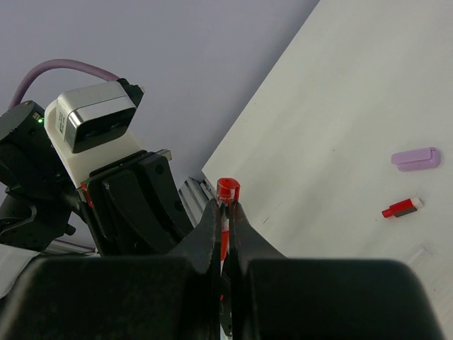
Quick one: in the image, is the small red cap at pixel <400, 208> right of the red pen cap at pixel <228, 190> or left of it?

Right.

Looking at the small red cap at pixel <400, 208>, would the red pen cap at pixel <228, 190> have to come closer to the camera or go farther from it to end up there?

Farther.

When the pink cap at pixel <415, 159> is moved to the red pen cap at pixel <228, 190>, does it go right or left in the photo?

Left.

Moving the pink cap at pixel <415, 159> so it sits at the red pen cap at pixel <228, 190>: farther from the camera, or closer to the camera?

Closer.

Is the red pen cap at pixel <228, 190> under 0.9 inches wide?

Yes.

